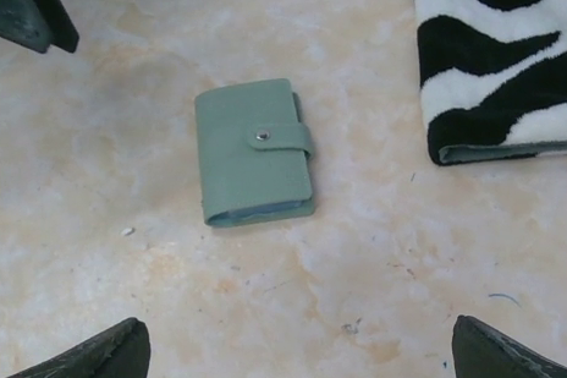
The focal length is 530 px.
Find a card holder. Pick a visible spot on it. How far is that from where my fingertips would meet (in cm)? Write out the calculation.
Where the fingertips would meet: pixel (300, 331), depth ≈ 14.9 cm
Card holder: pixel (251, 131), depth ≈ 37.4 cm
Ahead = object depth − fingertip depth = 37.4 − 14.9 = 22.5 cm
Right of the fingertips ≈ -4.1 cm
Down from the fingertips ≈ -11.0 cm
Total distance = √(ahead² + right² + down²) = √(22.5² + (-4.1)² + (-11.0)²) = 25.4 cm
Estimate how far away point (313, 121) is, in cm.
39.9
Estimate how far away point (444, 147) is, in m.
0.358
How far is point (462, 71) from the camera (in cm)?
38.7
